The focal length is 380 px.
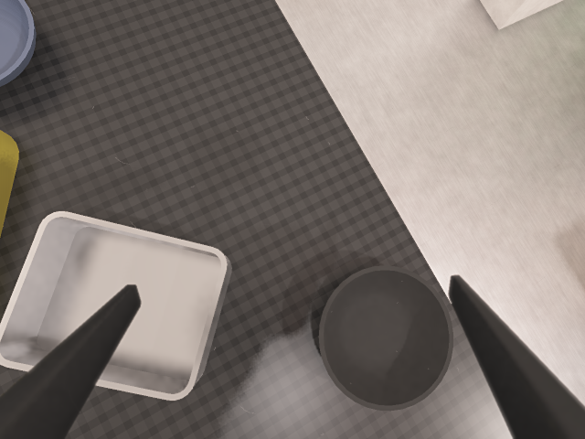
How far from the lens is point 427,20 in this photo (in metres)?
1.235

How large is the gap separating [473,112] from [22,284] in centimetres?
127.7

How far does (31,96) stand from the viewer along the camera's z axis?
27.4 centimetres

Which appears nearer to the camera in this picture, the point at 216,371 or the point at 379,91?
the point at 216,371

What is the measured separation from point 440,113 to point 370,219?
1046 millimetres

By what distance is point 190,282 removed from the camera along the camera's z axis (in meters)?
0.255

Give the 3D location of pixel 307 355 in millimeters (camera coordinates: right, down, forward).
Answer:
(11, 92, 255)

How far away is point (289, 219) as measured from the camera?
0.890ft

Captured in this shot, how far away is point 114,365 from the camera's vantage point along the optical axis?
24.3 centimetres

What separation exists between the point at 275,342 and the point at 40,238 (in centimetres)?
15.3

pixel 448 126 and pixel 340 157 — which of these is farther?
pixel 448 126

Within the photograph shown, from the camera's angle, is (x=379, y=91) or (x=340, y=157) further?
(x=379, y=91)

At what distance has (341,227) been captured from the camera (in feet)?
0.897

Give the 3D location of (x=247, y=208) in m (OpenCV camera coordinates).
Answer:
(-0.032, -0.008, 0.271)

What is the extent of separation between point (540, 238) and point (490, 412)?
1075mm

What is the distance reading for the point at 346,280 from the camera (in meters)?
0.239

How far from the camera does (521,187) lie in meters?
1.149
